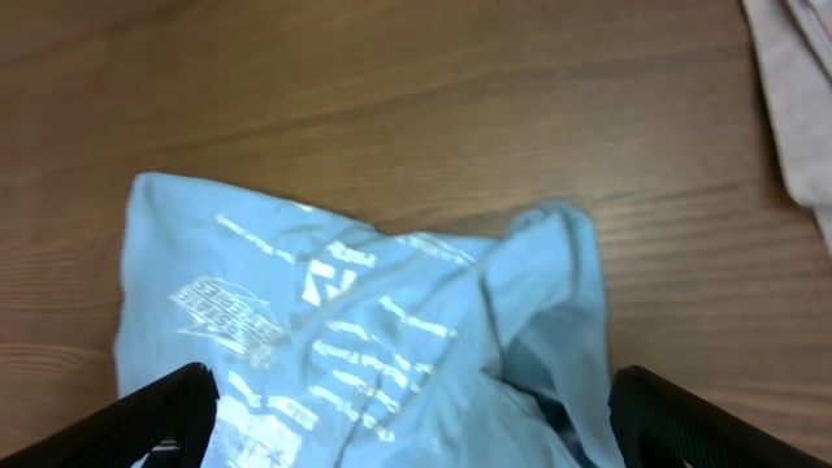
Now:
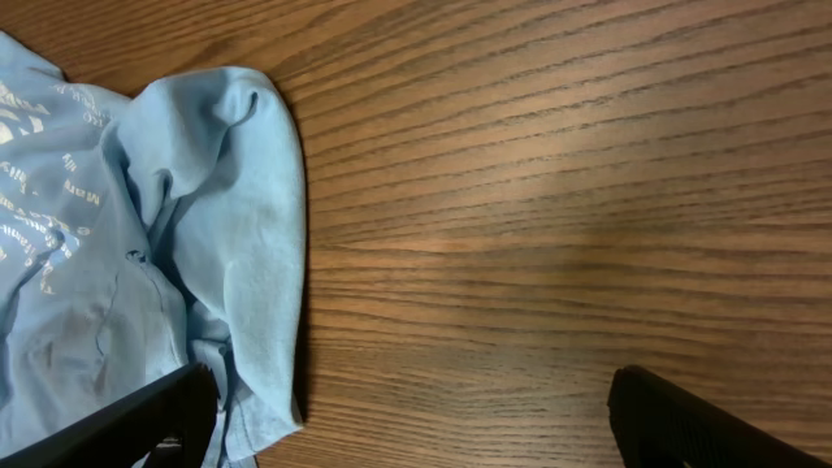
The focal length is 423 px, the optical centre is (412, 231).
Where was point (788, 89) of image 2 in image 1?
[723, 299]
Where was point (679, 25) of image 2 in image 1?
[655, 251]
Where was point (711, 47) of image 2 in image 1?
[676, 267]
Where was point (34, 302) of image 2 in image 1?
hidden
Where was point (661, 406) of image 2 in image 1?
on the gripper
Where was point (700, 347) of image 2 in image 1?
out of view
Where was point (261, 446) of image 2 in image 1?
out of view
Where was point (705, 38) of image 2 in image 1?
[672, 261]
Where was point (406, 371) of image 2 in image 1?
out of view
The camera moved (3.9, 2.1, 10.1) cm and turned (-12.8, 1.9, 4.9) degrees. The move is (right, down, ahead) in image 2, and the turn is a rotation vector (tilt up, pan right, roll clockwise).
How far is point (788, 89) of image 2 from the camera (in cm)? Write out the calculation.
In image 1: (723, 299)
Lens distortion: small
Corrected for the turn = (723, 299) rotated by (12.8, -1.9, -4.9) degrees = (701, 178)
Parallax in y = 178 - 89 = 89 px
Pixels from centre = 178 - 231 = -53 px
Depth = (focal length * move down - pixels from centre * move ahead) / parallax = (423 * 2.1 - (-53) * 10.1) / 89 = (888.3 - (-535.3)) / 89 = 1423.6 / 89 = 16.0 cm
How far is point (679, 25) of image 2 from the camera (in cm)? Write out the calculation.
In image 1: (655, 251)
Lens distortion: small
Corrected for the turn = (655, 251) rotated by (12.8, -1.9, -4.9) degrees = (638, 136)
Parallax in y = 136 - 25 = 111 px
Pixels from centre = 136 - 231 = -95 px
Depth = (focal length * move down - pixels from centre * move ahead) / parallax = (423 * 2.1 - (-95) * 10.1) / 111 = (888.3 - (-959.5)) / 111 = 1847.8 / 111 = 16.6 cm
